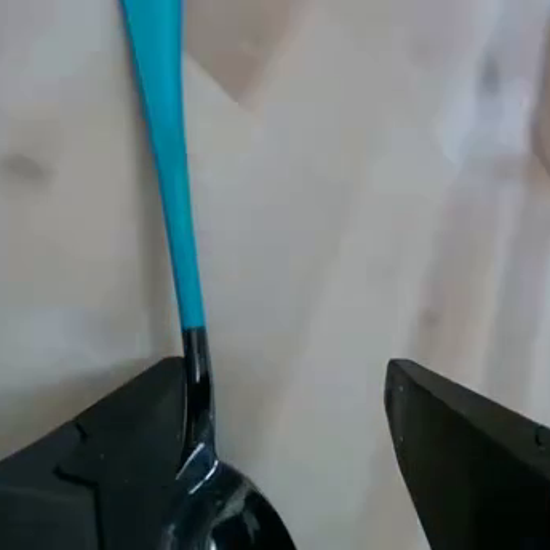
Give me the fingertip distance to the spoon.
~0.038 m.
